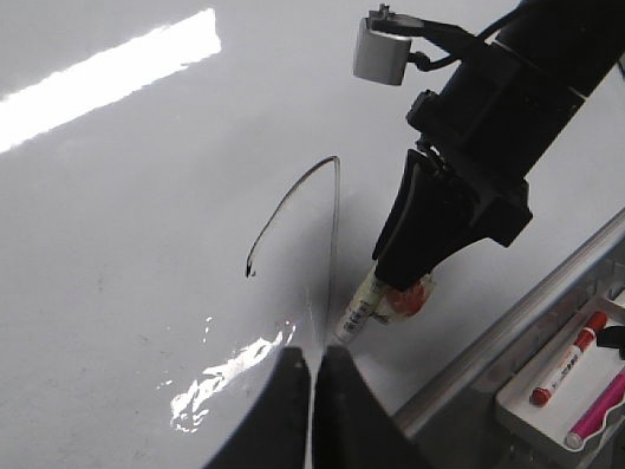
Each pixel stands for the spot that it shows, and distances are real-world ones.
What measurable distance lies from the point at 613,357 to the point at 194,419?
45.5cm

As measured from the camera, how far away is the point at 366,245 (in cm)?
40.4

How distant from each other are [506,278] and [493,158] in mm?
169

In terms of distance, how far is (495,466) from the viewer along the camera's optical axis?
1.952ft

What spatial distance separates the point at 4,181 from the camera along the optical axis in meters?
0.316

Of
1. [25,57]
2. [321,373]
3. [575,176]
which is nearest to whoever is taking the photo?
[321,373]

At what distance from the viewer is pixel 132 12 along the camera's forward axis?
377mm

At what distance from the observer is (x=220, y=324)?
1.132ft

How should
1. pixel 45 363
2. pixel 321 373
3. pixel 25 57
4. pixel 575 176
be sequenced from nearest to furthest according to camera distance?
pixel 321 373 < pixel 45 363 < pixel 25 57 < pixel 575 176

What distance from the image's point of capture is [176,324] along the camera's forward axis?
33.4 cm

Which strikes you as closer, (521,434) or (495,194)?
(495,194)

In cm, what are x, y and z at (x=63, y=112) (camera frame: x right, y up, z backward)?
(-14.5, 7.1, -33.9)

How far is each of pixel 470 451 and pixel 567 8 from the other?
1.355ft

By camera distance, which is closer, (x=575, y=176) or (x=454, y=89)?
(x=454, y=89)

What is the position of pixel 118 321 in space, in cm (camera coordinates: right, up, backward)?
(-10.6, -4.8, -32.0)

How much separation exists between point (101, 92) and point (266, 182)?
0.115 m

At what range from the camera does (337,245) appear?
1.294ft

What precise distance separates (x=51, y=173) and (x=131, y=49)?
0.323ft

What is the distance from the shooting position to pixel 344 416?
0.085 m

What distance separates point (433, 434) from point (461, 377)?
43 mm

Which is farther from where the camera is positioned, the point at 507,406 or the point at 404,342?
the point at 507,406

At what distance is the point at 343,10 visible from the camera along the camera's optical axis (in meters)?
0.459

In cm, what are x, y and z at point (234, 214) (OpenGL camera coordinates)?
(-4.9, 1.3, -36.9)
